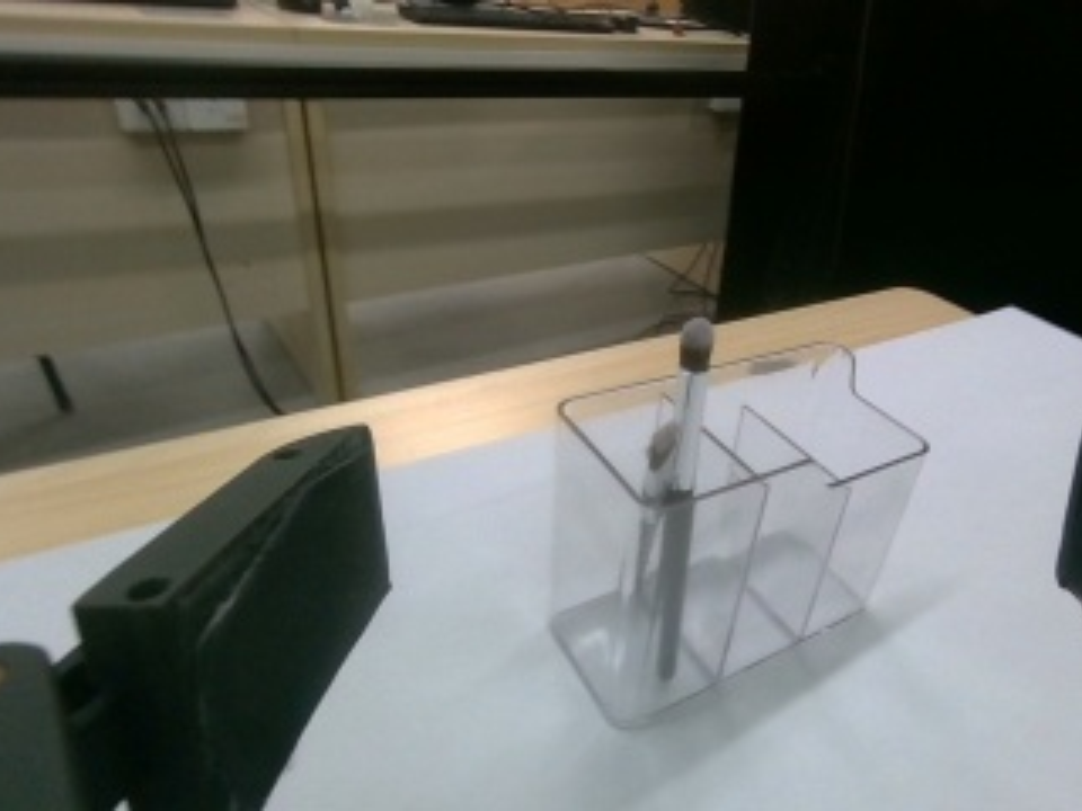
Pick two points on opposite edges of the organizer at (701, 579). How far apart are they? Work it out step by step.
Real size ≈ 14.3 cm
Edge pixels: (554, 589), (887, 416)
Size in pixels = √((887 − 554)² + (589 − 416)²) = 375 px
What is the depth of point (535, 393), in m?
0.47
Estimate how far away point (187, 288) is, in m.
1.24
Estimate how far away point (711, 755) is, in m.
0.25
